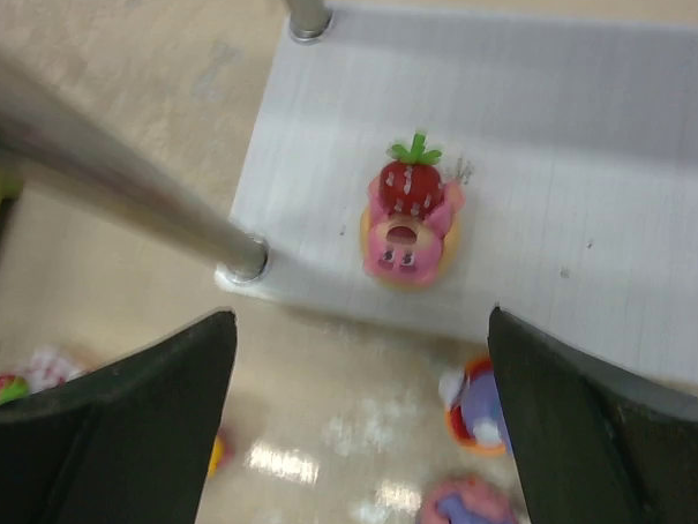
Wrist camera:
**Tell which is farther away: point (257, 7) or point (422, 146).
a. point (257, 7)
b. point (422, 146)**
a. point (257, 7)

**Can you tell me whether point (151, 418) or point (524, 161) is closer to the camera?
a. point (151, 418)
b. point (524, 161)**
a. point (151, 418)

**What's the range from the camera to point (644, 253)?
a. 40.3 centimetres
b. 22.7 centimetres
c. 127.4 centimetres
d. 71.6 centimetres**
b. 22.7 centimetres

**i need the depth for point (74, 95)
a. 111.5 centimetres
b. 66.9 centimetres
c. 40.2 centimetres**
c. 40.2 centimetres

